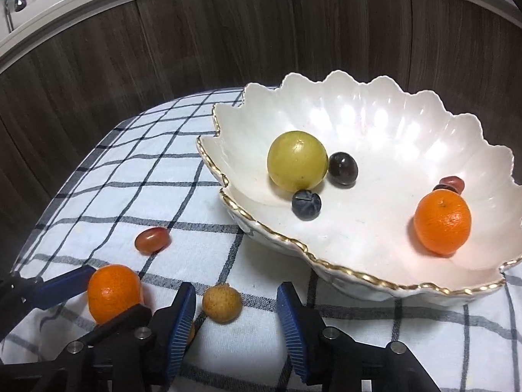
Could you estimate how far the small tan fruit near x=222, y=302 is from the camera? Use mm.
126 mm.
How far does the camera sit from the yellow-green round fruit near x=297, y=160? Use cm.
Approximately 15.9 cm.
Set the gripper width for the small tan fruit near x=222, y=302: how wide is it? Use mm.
It measures about 24 mm.
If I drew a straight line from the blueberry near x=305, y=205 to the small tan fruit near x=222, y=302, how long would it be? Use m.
~0.087 m
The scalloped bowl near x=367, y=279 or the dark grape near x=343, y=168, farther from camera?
Farther: the dark grape
